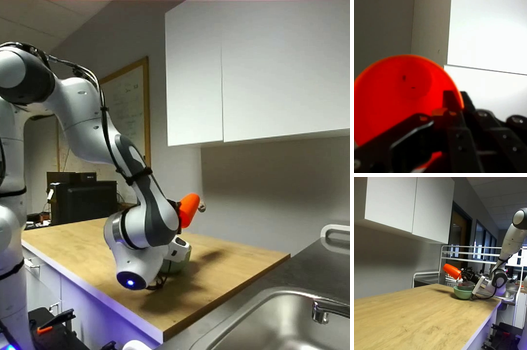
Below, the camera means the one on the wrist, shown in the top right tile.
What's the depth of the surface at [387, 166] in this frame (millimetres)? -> 85 mm
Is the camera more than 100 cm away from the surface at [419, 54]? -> no
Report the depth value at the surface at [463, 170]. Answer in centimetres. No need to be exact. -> 8 cm
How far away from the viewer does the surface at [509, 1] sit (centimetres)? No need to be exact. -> 71 cm
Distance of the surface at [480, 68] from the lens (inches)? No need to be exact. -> 26 in
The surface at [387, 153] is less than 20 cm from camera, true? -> yes
